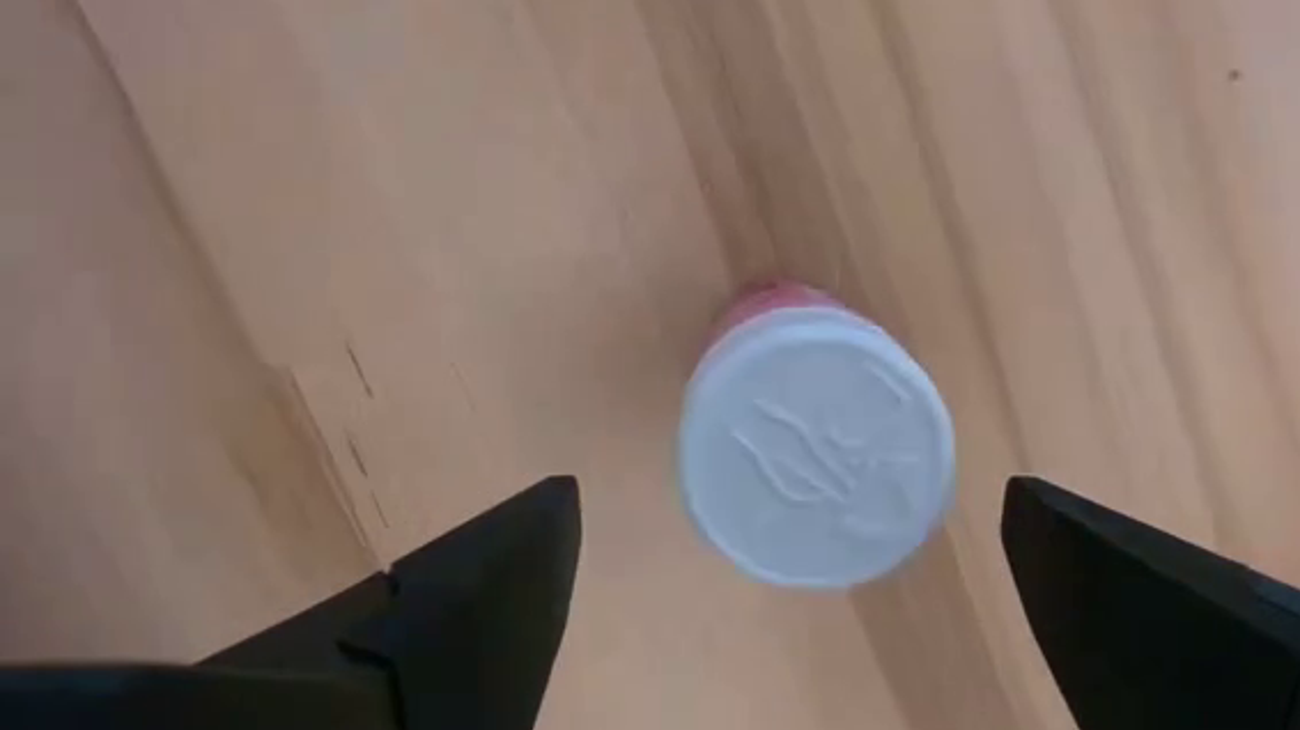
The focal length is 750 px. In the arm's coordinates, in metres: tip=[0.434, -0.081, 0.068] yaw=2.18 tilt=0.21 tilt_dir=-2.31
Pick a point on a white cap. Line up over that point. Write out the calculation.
White cap: at (814, 430)
Where the gripper would land: (803, 504)
Offset right in the image ~ 0.001 m
Offset up in the image ~ 0.013 m
Image right, in the arm's axes = (cos(yaw), sin(yaw)) = (cos(2.18), sin(2.18)) = (-0.572, 0.820)
Image up, in the arm's axes = (-sin(yaw), cos(yaw)) = (-0.820, -0.572)
Move = offset right * image right + offset up * image up = 0.001 * (-0.572, 0.820) + 0.013 * (-0.820, -0.572) = (-0.011, -0.007) m
Goal = tip + move = (0.434, -0.081) + (-0.011, -0.007) = (0.423, -0.088) m
Length of the move = sqrt((-0.011)**2 + (-0.007)**2) = 0.013 m
Already lined up (within 0.02 m)? 0.013 < 0.02, so yes
